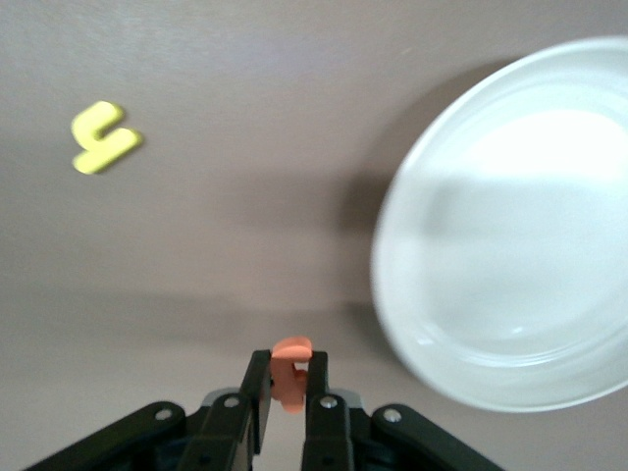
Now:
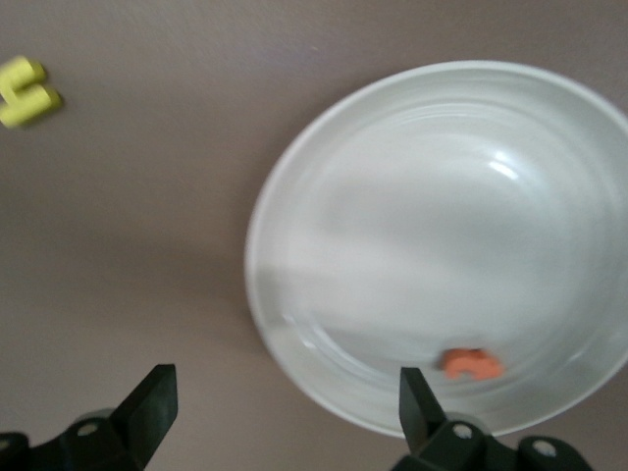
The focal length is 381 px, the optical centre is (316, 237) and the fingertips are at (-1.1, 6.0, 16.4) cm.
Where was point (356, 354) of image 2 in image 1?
[470, 343]
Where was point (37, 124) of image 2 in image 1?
[116, 166]
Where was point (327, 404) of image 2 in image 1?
[463, 397]
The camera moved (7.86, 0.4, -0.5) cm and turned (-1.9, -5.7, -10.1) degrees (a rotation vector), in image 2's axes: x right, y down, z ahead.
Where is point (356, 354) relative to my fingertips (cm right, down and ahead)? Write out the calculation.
In image 1: (470, 343)
Lens distortion: small
Corrected for the turn = (470, 343) rotated by (1.9, 5.7, 10.1) degrees = (493, 363)
Parallax in x = 493 − 356 = 137 px
Pixels from centre = 493 − 316 = 177 px
Depth = (focal length × move right − pixels from centre × move ahead) ÷ parallax = (381 × 7.86 − 177 × (-0.5)) ÷ 137 = (2994.66 − (-88.5)) ÷ 137 = 3083.16 ÷ 137 = 22.5 cm
Right of the camera = (x − centre x) × depth ÷ focal length = (356 − 316) × 22.5 ÷ 381 = 2.4 cm
Down from the camera = (y − centre y) × depth ÷ focal length = (354 − 237) × 22.5 ÷ 381 = 6.9 cm
From the fingertips = (right, down, depth) − fingertips = (2.4, 6.9, 22.5) − (-1.1, 6.0, 16.4) = (3.5, 0.9, 6.1) cm
Between the fingers? no
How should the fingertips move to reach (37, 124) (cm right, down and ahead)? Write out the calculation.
In image 1: (116, 166)
Lens distortion: small
Corrected for the turn = (116, 166) rotated by (1.9, 5.7, 10.1) degrees = (176, 127)
Parallax in x = 176 − 37 = 139 px
Pixels from centre = 176 − 316 = -140 px
Depth = (focal length × move right − pixels from centre × move ahead) ÷ parallax = (381 × 7.86 − (-140) × (-0.5)) ÷ 139 = (2994.66 − 70) ÷ 139 = 2924.66 ÷ 139 = 21.0 cm
Right of the camera ≈ -15.6 cm
Down from the camera ≈ -6.3 cm
From the fingertips = (right, down, depth) − fingertips = (-15.6, -6.3, 21.0) − (-1.1, 6.0, 16.4) = (-14.5, -12.3, 4.6) cm
Between the fingers? no
